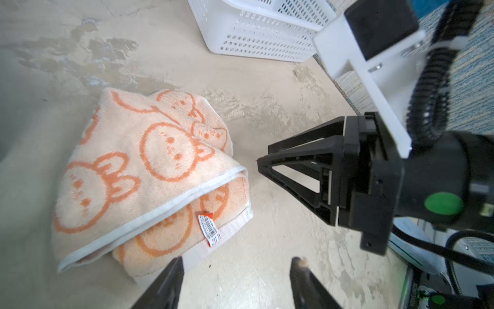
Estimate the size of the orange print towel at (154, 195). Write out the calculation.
Physical size ≈ 19.0 cm
Endpoints: (146, 277), (166, 90)
Apparent size = √((166 - 146)² + (277 - 90)²) = 188 px
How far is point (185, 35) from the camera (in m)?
0.316
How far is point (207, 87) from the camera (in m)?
0.285
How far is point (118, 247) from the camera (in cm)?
13.8
